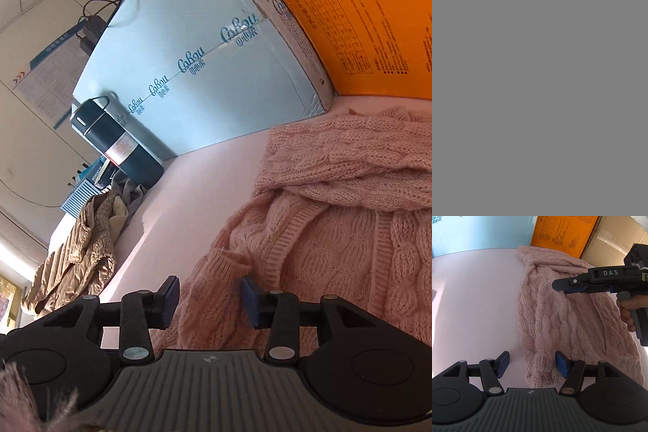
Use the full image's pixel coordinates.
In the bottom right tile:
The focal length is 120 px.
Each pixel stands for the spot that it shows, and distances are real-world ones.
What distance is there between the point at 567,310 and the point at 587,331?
0.055m

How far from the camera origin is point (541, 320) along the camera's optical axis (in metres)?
0.186

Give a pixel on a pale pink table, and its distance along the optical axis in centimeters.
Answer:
(468, 309), 18.6 centimeters

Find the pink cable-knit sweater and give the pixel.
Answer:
(564, 319)

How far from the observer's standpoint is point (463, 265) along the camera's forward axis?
24.6cm

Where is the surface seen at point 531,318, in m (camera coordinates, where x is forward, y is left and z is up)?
(0.194, 0.013, 0.008)

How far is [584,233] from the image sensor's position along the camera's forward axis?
33.7 centimetres

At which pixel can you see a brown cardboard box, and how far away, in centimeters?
(619, 237), 30.5 centimeters

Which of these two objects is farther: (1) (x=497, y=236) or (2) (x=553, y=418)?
(1) (x=497, y=236)

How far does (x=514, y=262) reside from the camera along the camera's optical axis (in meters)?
0.297

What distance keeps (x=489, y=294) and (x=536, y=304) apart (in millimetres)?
91

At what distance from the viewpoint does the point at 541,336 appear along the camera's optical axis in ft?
0.557

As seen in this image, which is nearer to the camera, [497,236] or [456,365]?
[456,365]

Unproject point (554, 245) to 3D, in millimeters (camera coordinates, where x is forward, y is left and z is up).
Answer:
(390, -60, 291)

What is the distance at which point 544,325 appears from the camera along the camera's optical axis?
7.11 inches

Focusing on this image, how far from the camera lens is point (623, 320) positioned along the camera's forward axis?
18.7 centimetres

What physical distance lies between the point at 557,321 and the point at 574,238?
36.3 cm

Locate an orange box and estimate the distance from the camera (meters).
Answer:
(563, 232), 0.348 meters

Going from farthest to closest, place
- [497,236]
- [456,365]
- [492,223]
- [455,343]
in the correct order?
[497,236] > [492,223] > [455,343] > [456,365]

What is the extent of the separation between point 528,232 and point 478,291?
261 millimetres

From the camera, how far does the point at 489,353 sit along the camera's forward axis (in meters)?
0.158
